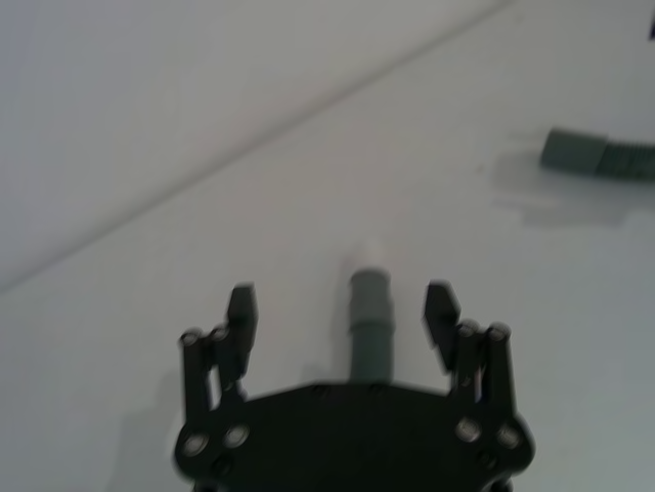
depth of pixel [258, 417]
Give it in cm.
Looks like 10.6 centimetres.
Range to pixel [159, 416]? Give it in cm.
Somewhere near 21.8 centimetres.
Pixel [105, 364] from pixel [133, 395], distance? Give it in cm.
Roughly 2.8 centimetres in a straight line.
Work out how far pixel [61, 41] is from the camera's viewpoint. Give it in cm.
23.6 centimetres.
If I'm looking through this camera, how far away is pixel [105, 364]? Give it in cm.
Close to 23.6 centimetres.
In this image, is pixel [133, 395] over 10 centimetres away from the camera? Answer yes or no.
yes
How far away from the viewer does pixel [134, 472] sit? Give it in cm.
Pixel [134, 472] sits about 20.0 centimetres away.
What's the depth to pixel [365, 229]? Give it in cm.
29.8 centimetres, roughly.
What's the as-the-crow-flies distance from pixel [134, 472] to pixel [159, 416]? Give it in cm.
Somewhere around 2.8 centimetres.
